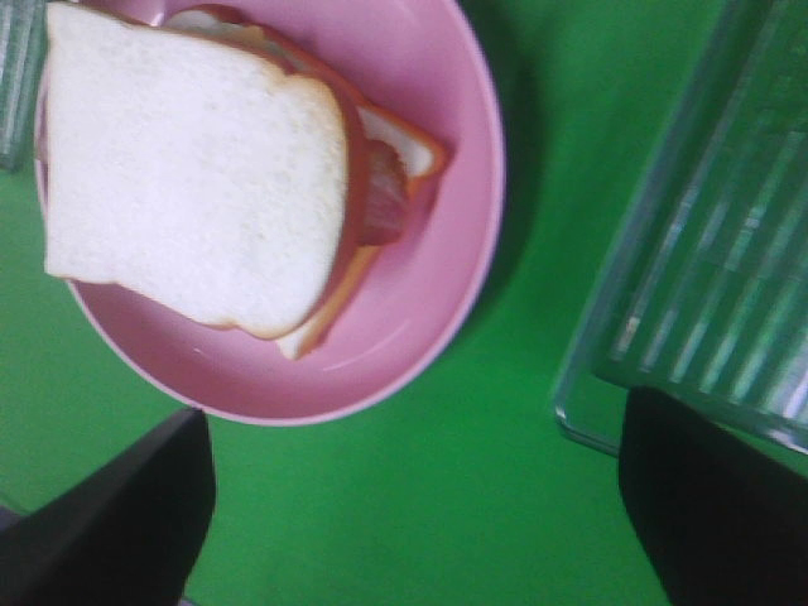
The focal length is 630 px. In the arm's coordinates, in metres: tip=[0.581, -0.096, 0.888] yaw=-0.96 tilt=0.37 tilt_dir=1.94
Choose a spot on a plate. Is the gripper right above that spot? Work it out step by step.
Plate: at (410, 53)
Spot straight below the gripper: (521, 268)
Error right in the image ~ -0.047 m
Error up in the image ~ 0.079 m
Image right, in the arm's axes = (cos(yaw), sin(yaw)) = (cos(-0.96), sin(-0.96)) = (0.574, -0.819)
Image up, in the arm's axes = (-sin(yaw), cos(yaw)) = (0.819, 0.574)
Move = error right * image right + error up * image up = -0.047 * (0.574, -0.819) + 0.079 * (0.819, 0.574) = (0.038, 0.084) m
Goal = tip + move = (0.581, -0.096) + (0.038, 0.084) = (0.619, -0.012) m
Length of the move = sqrt(0.038**2 + 0.084**2) = 0.092 m
Lined up (within 0.02 m)? 0.092 >= 0.02, so no
